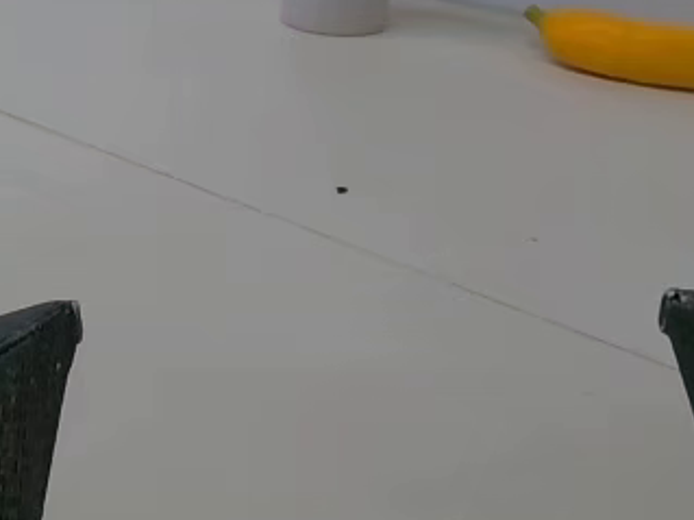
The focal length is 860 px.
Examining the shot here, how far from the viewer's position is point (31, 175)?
0.360 m

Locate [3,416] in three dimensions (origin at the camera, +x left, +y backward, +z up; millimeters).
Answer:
(31, -76, -14)

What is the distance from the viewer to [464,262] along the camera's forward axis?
1.067ft

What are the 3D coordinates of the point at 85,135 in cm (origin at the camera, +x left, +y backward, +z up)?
(12.4, -40.1, 5.9)

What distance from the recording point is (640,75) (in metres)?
0.543

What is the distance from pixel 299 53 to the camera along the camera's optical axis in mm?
551

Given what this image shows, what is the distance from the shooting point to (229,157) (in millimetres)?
394

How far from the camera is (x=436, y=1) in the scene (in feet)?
2.262

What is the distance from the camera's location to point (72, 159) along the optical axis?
377 millimetres

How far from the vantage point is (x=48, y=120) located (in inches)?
16.29

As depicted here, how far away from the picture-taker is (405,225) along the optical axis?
13.76 inches
